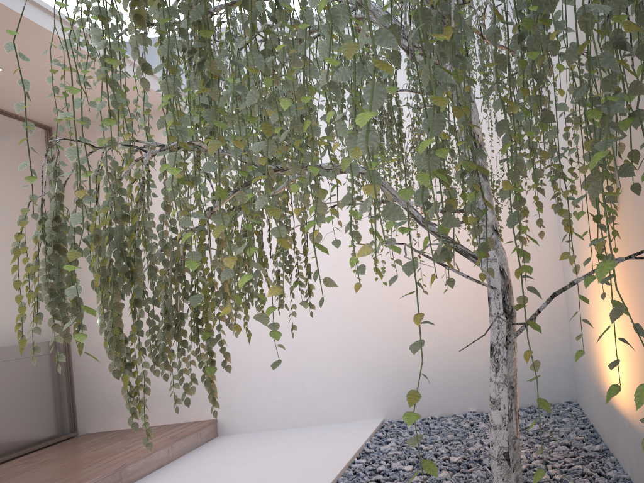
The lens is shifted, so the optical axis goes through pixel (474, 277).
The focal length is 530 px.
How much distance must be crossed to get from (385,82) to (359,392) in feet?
8.27

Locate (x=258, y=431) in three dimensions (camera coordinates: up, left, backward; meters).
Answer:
(-1.20, 1.63, -4.12)

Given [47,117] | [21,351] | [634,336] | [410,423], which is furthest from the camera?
[47,117]

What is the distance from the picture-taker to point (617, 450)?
2.64 m

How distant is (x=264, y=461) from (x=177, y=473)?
1.75ft

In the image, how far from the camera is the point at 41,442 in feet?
12.7

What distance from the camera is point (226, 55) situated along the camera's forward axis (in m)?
1.00

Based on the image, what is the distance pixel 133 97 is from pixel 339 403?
2.74 metres

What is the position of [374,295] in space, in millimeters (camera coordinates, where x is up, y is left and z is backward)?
(-144, 743, -4091)

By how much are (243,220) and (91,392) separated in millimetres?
3350

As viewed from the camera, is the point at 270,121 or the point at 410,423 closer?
the point at 410,423

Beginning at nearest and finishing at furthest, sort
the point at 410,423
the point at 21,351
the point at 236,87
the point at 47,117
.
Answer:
the point at 410,423 < the point at 236,87 < the point at 21,351 < the point at 47,117

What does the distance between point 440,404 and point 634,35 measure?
10.6 feet

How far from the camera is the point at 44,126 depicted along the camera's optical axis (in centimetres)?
416

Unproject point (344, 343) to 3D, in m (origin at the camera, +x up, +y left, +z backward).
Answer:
(-0.51, 0.97, -4.10)

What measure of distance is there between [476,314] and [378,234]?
11.2 feet

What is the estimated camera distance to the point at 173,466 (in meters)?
3.42

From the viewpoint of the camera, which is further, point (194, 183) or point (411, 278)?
point (411, 278)

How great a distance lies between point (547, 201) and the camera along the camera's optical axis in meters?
4.04

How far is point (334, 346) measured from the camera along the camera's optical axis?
4100 millimetres

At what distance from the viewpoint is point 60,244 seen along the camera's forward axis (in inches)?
47.1

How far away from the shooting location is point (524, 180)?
4051mm

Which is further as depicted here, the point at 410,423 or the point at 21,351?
the point at 21,351
